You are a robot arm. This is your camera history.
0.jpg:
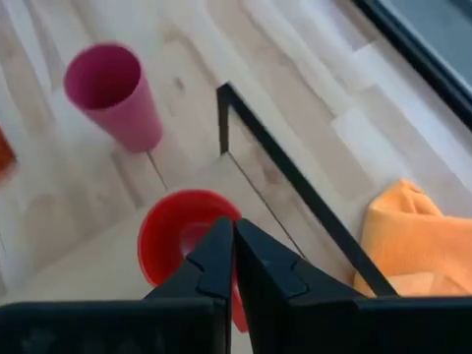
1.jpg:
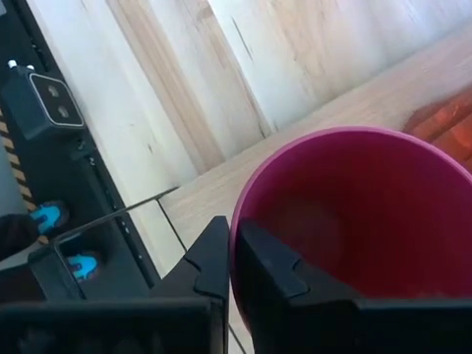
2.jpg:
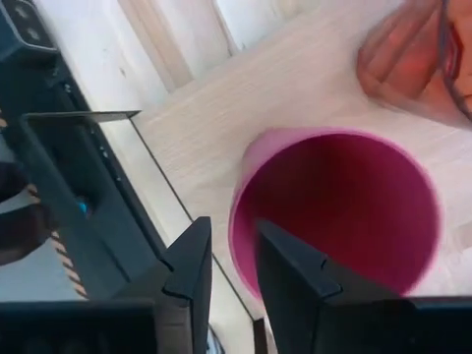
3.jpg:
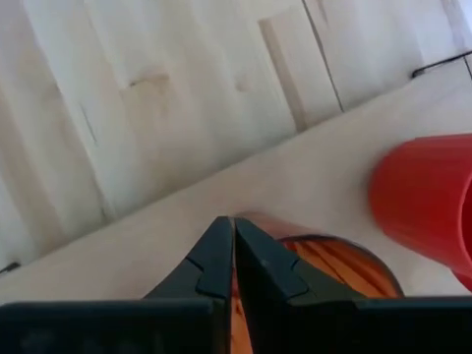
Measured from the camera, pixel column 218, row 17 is 0.271 m away.
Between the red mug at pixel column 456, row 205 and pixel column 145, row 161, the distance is 0.214 m.
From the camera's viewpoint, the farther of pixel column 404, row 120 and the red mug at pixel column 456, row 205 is pixel column 404, row 120.
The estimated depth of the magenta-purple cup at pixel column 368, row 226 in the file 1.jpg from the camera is 0.144 m.
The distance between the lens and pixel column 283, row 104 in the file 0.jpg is 0.427 m.
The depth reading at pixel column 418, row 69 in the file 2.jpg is 0.144 m.
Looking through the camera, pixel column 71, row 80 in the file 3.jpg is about 0.255 m away.
